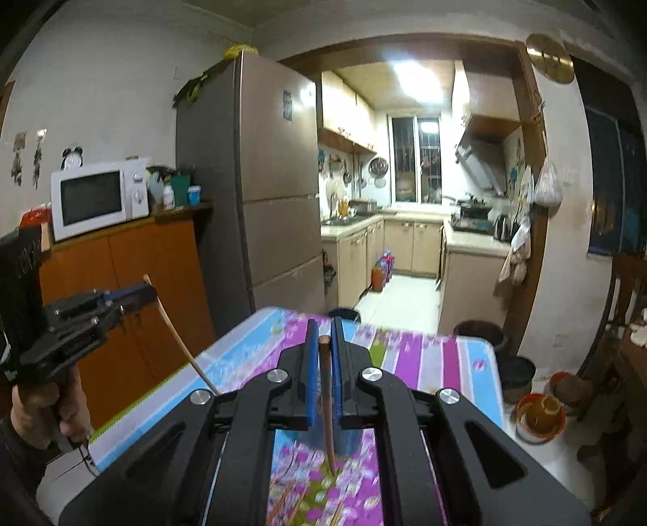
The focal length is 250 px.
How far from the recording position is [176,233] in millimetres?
907

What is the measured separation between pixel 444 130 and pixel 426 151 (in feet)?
1.43

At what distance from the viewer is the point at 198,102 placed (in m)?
0.92

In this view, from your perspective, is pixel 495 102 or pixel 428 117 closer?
pixel 495 102

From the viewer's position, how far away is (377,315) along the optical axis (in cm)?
227.5

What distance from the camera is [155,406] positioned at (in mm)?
407

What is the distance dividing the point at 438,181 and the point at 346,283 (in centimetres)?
223.4

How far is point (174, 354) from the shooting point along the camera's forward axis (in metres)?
0.92

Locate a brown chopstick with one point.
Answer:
(328,409)

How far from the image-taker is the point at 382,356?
599mm

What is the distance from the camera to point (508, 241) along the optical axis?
148.0cm

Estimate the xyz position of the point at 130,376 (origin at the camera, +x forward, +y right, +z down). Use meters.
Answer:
(0.704, -0.789, 0.444)

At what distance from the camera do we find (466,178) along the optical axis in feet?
8.99

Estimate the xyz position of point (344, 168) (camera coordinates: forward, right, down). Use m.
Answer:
(3.119, 0.265, -1.311)

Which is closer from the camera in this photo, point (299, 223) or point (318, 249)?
point (299, 223)

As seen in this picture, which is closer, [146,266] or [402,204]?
[146,266]

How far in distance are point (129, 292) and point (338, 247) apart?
1756 millimetres

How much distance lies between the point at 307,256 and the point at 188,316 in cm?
68.5
